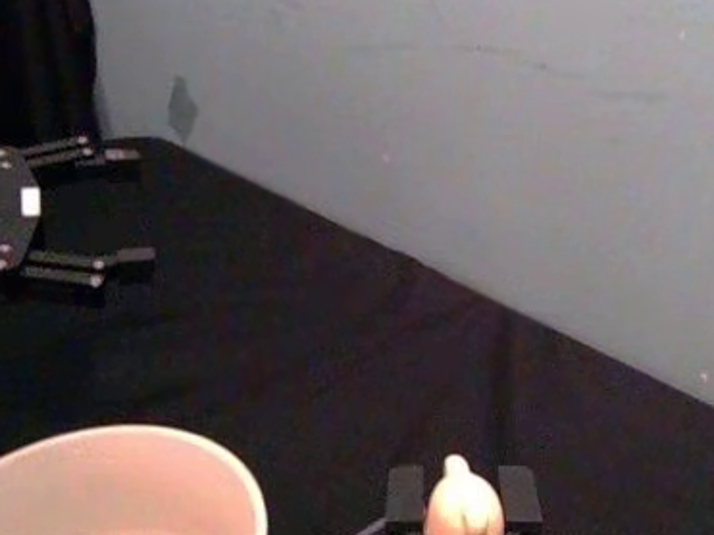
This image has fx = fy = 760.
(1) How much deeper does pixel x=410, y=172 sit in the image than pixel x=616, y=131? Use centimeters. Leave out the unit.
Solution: 15.8
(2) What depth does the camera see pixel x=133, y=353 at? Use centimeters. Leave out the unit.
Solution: 51.8
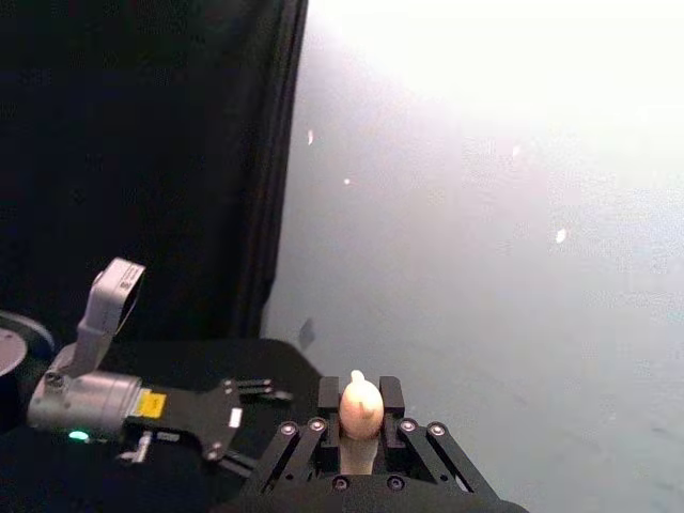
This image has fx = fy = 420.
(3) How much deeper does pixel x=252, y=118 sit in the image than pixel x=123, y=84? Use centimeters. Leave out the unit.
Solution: 15.4
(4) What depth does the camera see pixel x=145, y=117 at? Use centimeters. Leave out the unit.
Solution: 85.8
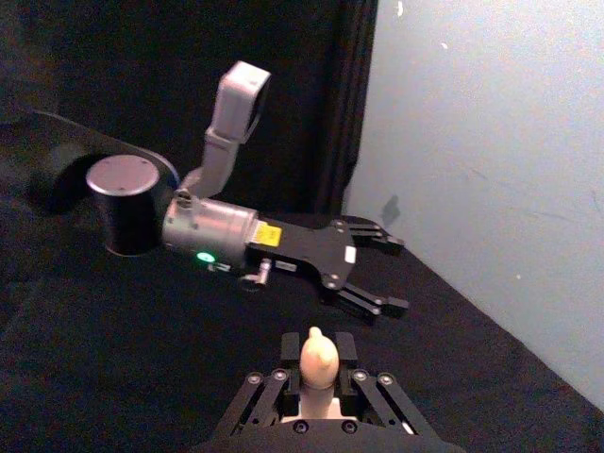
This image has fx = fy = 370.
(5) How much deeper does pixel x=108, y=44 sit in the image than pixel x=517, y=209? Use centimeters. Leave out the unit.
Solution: 24.2
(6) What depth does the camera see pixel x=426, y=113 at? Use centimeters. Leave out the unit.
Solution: 69.7
